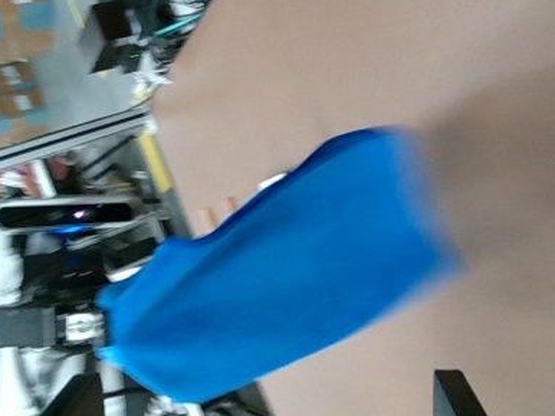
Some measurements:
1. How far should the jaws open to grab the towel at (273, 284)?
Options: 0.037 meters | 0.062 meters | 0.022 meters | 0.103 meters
0.103 meters
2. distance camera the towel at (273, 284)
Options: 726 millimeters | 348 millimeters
348 millimeters
